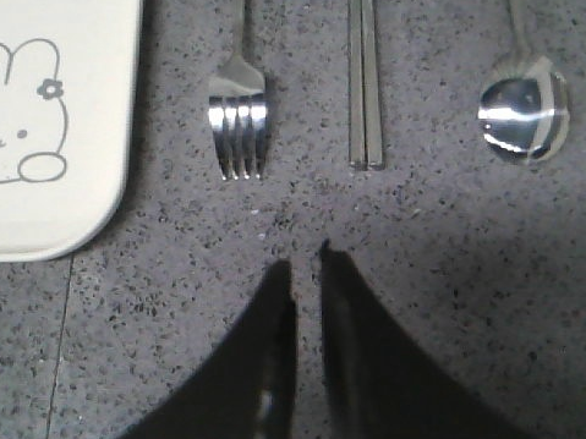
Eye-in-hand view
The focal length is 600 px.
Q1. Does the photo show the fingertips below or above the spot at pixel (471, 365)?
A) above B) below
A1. A

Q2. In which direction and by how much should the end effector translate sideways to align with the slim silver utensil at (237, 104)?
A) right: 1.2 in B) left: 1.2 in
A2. B

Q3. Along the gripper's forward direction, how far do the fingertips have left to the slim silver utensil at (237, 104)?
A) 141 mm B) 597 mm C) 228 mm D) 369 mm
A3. A

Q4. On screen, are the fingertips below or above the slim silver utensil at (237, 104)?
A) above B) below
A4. B

